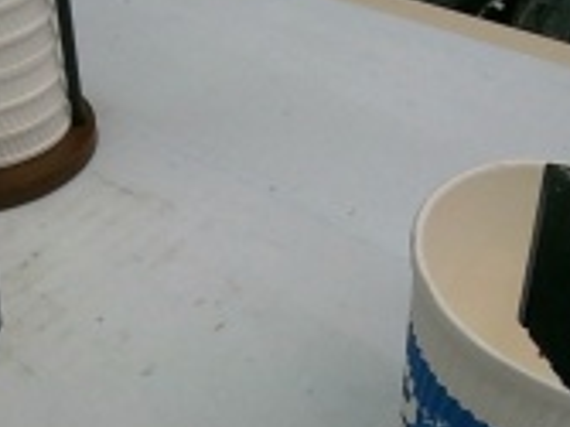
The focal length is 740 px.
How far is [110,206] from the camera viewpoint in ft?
1.061

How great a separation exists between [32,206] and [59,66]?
6.7 cm

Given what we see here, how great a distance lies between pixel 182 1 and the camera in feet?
1.652

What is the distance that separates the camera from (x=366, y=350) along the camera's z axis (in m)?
0.265

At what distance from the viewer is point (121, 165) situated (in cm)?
34.8

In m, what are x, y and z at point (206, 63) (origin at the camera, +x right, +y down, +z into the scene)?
(-0.047, -0.087, 0.434)

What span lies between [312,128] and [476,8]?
1420 millimetres

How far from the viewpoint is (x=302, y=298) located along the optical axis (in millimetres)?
284

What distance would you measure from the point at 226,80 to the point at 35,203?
14.1 centimetres

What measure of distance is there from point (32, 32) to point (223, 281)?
0.131 metres

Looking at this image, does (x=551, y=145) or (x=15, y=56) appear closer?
(x=15, y=56)

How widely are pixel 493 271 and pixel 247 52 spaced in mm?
273

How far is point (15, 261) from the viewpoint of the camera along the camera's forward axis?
11.51 inches

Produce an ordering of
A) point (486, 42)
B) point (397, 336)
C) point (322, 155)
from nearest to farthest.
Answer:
point (397, 336) < point (322, 155) < point (486, 42)

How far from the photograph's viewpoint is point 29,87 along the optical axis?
314mm

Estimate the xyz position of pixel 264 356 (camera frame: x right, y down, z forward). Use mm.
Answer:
(-8, 51, 260)

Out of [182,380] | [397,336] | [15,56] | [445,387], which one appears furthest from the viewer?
[15,56]

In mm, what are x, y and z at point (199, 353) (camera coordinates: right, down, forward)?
(-31, 50, 259)

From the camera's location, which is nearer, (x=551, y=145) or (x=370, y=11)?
(x=551, y=145)

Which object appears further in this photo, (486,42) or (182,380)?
(486,42)

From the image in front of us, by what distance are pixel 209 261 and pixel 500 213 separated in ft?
0.432

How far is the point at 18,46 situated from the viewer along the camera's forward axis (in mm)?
302

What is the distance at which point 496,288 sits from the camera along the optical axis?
212 millimetres
